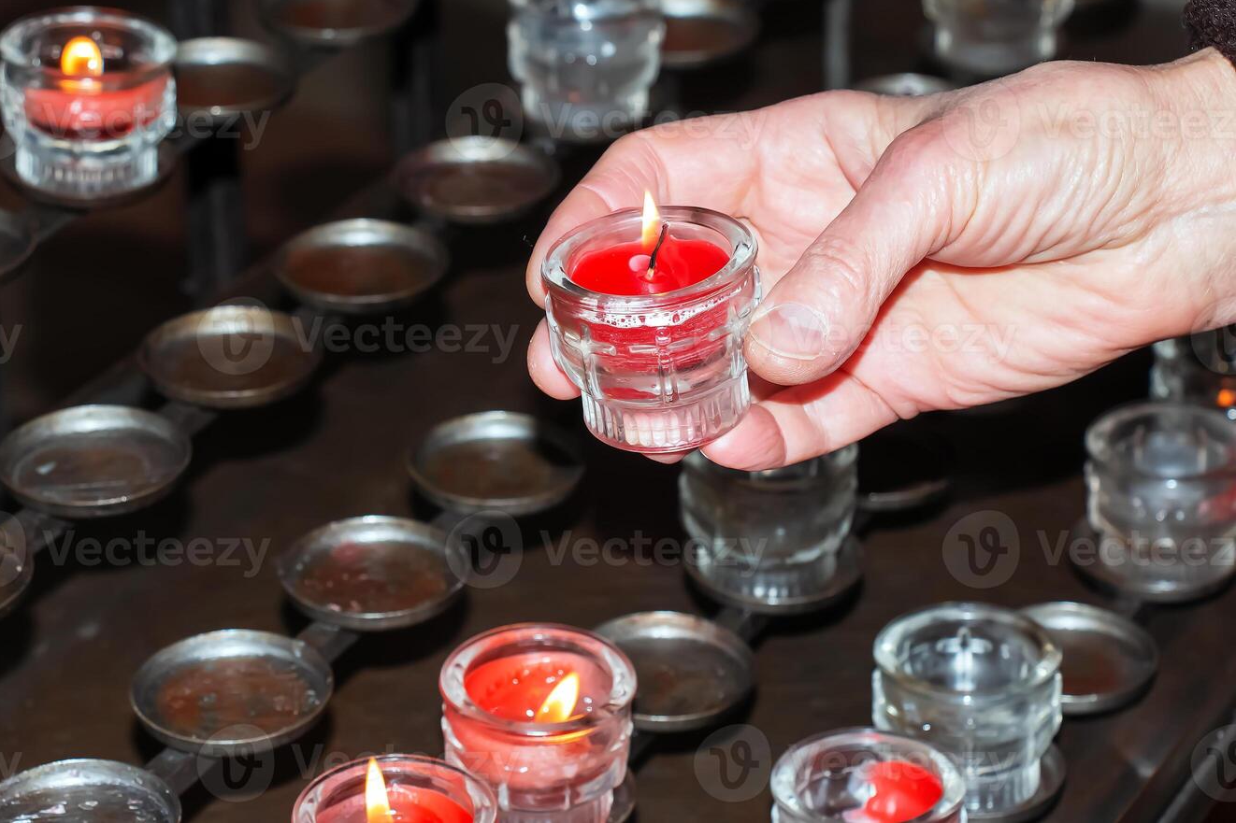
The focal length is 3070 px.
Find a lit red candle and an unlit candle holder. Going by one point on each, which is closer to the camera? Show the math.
Lit red candle: at (93, 94), depth: about 100.2 cm
Unlit candle holder: at (975, 700), depth: about 83.7 cm
Depths: 83.7 < 100.2
Answer: unlit candle holder
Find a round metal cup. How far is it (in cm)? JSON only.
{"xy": [232, 691], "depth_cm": 87.7}
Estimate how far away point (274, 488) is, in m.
0.991
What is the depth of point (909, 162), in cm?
81.2
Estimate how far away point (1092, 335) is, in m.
0.909
